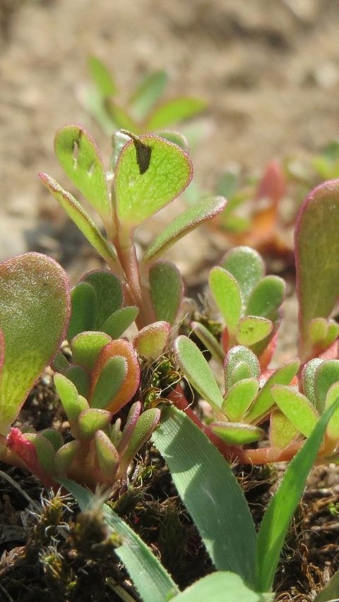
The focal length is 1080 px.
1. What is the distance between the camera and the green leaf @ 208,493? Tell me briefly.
The camera is 7.3 inches from the green leaf @ 208,493.
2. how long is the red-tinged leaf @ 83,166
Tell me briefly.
Roughly 0.7 inches.
